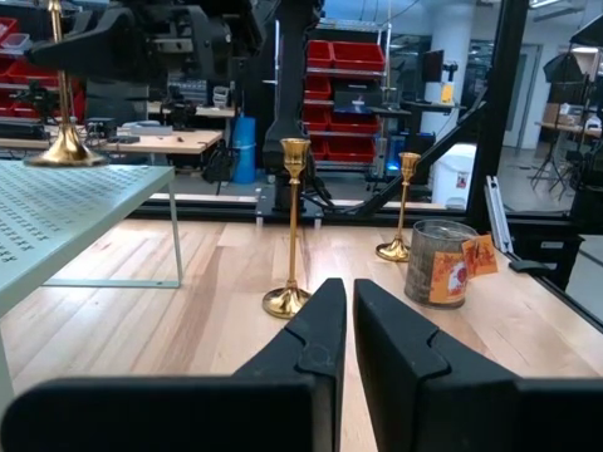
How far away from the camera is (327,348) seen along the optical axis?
0.07 metres

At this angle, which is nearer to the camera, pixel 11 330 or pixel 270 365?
pixel 270 365

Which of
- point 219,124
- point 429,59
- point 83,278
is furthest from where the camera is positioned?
point 429,59

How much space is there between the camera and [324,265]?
0.60m

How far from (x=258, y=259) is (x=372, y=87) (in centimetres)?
296.7

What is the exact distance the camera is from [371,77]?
10.636 feet

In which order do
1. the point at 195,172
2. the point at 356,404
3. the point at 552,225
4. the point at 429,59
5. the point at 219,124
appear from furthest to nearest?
the point at 429,59, the point at 219,124, the point at 195,172, the point at 552,225, the point at 356,404

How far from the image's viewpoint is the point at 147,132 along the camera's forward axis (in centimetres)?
229.8

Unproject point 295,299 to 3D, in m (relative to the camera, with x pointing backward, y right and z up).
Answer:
(-0.475, -0.006, -0.086)

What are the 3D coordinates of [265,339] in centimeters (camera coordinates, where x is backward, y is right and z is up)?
(-41.6, -3.6, -11.6)

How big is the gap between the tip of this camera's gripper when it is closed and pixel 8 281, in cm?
17.4

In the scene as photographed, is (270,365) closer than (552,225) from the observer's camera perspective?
Yes

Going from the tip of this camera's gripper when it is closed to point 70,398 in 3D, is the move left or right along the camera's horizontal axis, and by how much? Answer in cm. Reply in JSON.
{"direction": "left", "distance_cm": 3.3}

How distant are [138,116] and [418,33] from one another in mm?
2566

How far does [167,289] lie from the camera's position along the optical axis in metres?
0.51

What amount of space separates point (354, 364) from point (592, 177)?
0.65 meters

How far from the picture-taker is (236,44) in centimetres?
47.1

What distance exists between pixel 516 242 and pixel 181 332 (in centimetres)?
64.9

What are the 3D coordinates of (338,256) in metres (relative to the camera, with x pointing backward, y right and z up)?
(-0.632, 0.058, -0.048)

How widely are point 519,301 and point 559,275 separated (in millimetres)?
373

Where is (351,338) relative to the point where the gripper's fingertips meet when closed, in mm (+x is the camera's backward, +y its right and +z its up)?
(-306, 38, -95)

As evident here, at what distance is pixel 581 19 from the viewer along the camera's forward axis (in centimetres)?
359.4

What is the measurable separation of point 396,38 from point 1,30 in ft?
10.16

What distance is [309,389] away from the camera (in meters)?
0.04

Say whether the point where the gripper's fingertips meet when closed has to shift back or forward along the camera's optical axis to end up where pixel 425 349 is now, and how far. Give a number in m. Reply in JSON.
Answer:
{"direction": "back", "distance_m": 0.043}

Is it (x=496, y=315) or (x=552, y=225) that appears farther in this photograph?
(x=552, y=225)

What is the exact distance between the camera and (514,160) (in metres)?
3.62
